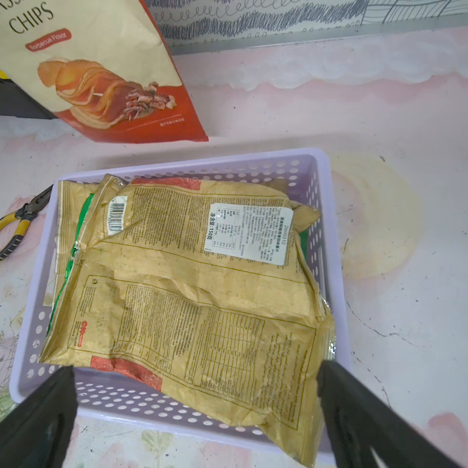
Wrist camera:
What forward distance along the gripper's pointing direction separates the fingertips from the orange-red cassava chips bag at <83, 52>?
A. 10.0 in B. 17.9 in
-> A
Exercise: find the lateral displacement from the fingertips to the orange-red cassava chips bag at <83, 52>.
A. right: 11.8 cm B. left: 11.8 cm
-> B
